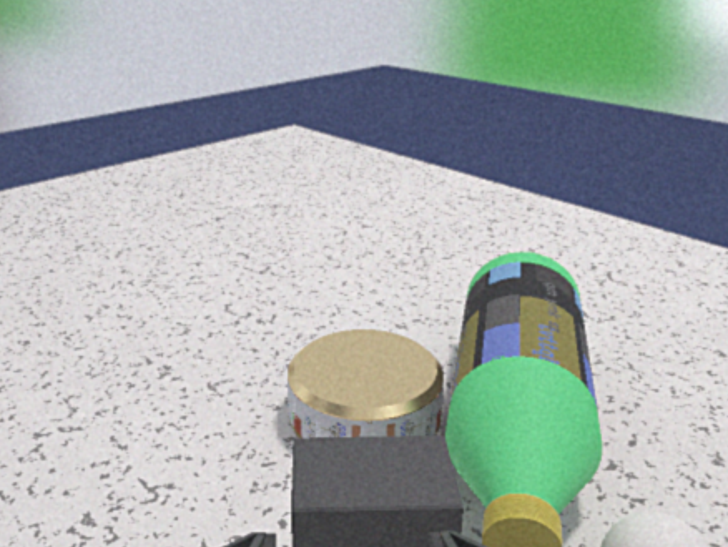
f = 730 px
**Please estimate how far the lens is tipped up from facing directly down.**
approx. 64 deg

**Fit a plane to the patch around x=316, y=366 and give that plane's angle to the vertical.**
approx. 90 deg

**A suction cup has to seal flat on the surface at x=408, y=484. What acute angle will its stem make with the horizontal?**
approx. 90 deg

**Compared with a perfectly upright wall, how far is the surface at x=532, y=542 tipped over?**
approx. 0 deg

